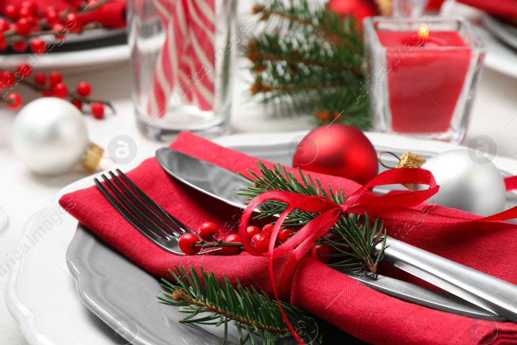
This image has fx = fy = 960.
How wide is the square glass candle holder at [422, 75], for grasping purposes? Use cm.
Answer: 8.3 centimetres.
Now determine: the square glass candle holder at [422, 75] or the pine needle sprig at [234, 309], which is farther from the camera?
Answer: The square glass candle holder.
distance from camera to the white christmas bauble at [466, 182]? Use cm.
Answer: 53.6 centimetres.
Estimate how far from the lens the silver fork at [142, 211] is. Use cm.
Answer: 52.9 centimetres.
